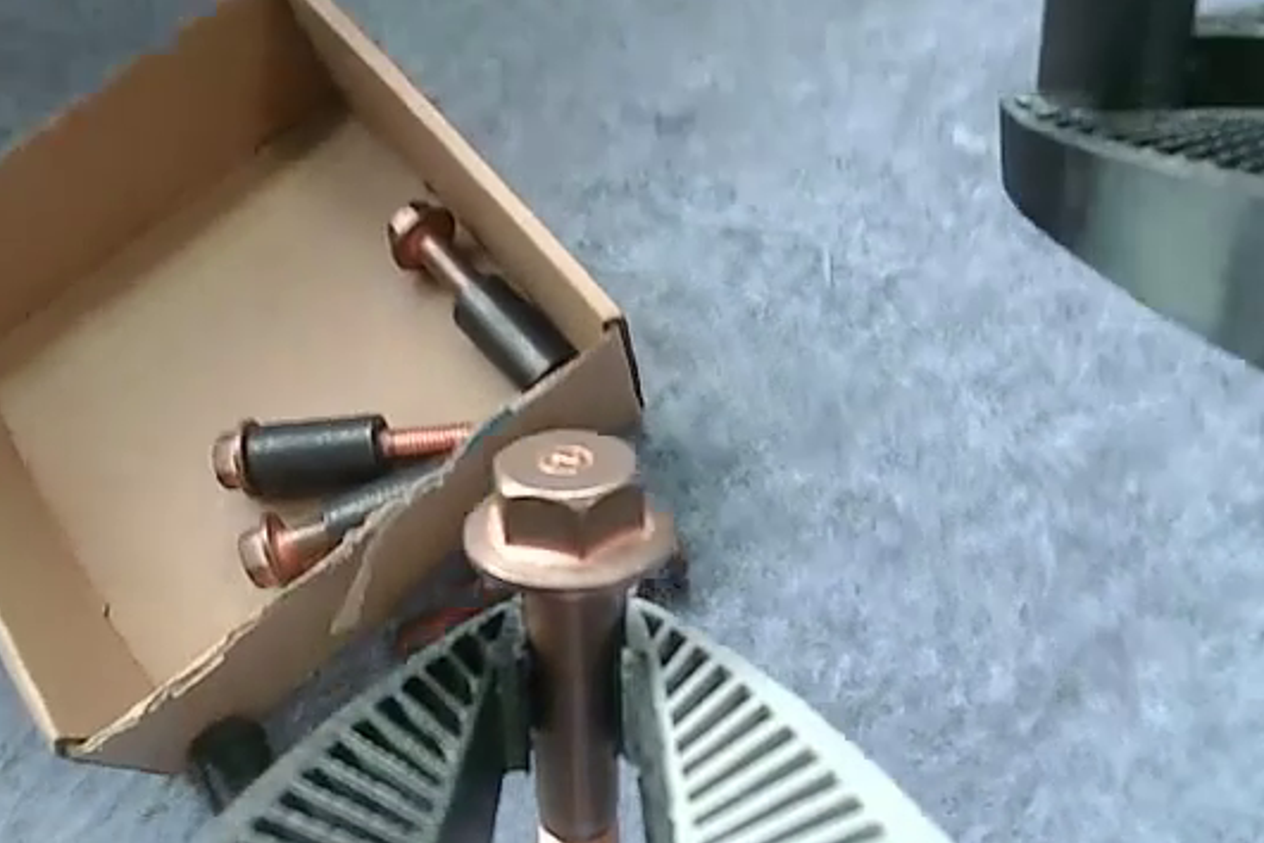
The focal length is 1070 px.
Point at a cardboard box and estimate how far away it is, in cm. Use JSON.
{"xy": [165, 272], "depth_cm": 32.5}
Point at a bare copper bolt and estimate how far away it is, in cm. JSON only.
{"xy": [567, 532], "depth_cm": 9.9}
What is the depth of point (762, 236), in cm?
29.8
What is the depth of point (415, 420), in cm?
29.6
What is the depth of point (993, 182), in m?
0.292
